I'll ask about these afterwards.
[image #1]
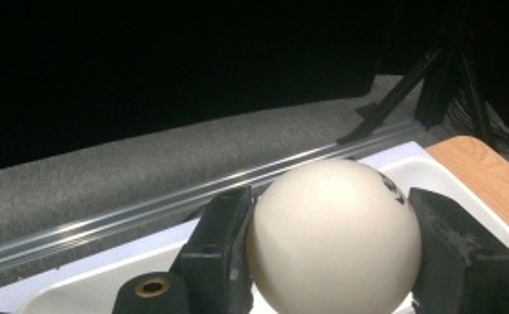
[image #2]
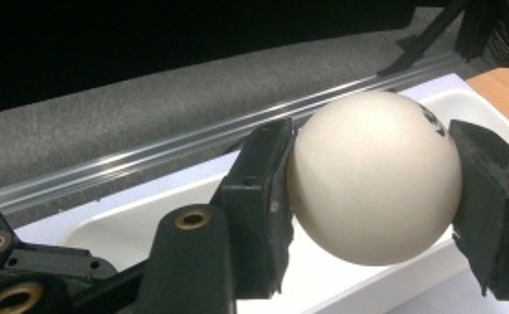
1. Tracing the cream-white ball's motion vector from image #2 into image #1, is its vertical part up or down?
Down
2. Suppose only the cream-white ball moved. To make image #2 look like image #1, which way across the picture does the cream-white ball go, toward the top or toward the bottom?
Toward the bottom
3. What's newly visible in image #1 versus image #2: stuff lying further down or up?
Up
